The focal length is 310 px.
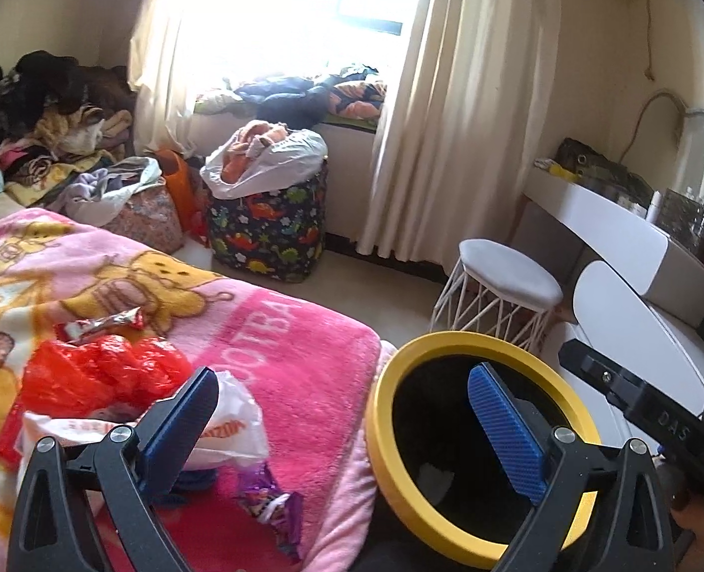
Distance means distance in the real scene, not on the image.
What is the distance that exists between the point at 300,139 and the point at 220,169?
0.326 m

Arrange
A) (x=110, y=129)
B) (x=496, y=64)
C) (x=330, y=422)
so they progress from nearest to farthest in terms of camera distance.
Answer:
1. (x=330, y=422)
2. (x=496, y=64)
3. (x=110, y=129)

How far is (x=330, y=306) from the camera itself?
4.040 feet

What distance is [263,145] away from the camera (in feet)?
3.265

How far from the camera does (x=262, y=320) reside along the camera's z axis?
33.4 cm

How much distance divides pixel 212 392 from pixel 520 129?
1.373 meters

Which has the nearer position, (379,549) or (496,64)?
(379,549)

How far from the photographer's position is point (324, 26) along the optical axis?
60.87 inches

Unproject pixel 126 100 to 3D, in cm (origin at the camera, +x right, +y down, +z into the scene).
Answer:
(-125.0, -105.0, 114.2)

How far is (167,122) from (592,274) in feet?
6.140

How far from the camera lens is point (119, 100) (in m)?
1.095

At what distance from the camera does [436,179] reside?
1209 mm

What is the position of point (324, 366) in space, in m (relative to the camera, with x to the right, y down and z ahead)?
(-0.027, 0.081, 0.302)

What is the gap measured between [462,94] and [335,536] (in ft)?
4.501

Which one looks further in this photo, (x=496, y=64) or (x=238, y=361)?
(x=496, y=64)

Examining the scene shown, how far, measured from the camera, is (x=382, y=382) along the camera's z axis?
25.6 cm

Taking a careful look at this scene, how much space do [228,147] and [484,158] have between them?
1028mm

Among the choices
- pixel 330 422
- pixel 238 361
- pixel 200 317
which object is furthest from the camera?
pixel 200 317

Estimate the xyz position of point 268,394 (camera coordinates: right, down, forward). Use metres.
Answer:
(-0.073, 0.096, 0.252)

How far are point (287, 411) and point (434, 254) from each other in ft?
4.241

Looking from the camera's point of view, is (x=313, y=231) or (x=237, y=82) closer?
(x=313, y=231)

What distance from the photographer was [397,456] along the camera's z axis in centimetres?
19.9

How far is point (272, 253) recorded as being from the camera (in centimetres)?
118.5
